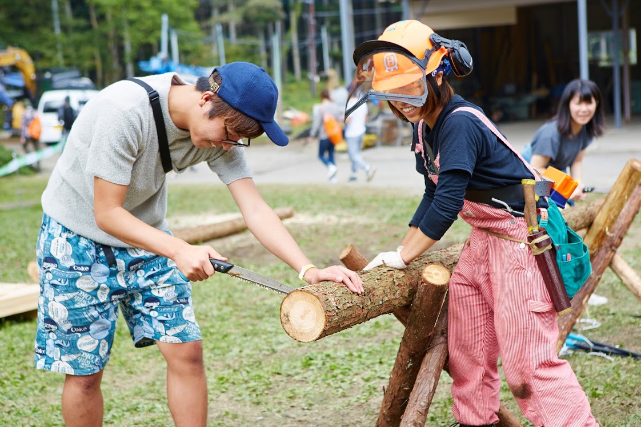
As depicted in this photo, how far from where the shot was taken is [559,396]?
2.68m

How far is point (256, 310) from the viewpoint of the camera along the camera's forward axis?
224 inches

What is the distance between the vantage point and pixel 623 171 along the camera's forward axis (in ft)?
12.6

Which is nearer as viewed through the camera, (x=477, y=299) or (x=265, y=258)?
(x=477, y=299)

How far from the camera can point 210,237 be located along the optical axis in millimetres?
8031

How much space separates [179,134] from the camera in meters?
2.78

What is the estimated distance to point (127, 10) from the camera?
3928 cm

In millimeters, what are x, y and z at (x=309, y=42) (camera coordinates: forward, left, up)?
(43375, 711, 10920)

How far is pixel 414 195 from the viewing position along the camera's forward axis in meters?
10.5

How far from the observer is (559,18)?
82.5 feet

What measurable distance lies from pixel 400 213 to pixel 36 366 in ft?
21.6

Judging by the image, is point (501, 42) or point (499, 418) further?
point (501, 42)

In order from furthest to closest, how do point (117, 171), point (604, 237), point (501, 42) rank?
point (501, 42)
point (604, 237)
point (117, 171)

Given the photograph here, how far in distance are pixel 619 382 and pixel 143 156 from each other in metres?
2.99

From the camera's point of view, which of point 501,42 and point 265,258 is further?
point 501,42

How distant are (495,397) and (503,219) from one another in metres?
0.85

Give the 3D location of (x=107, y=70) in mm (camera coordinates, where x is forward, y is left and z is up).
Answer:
(43156, 13549, 9087)

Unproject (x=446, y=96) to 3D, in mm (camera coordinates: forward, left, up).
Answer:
(2725, -505, 471)

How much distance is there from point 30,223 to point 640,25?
21.1 m

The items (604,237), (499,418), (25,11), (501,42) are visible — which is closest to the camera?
(499,418)

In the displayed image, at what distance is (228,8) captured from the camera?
51094mm

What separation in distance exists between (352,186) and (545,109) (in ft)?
47.0

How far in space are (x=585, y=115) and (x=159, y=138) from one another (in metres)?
3.28
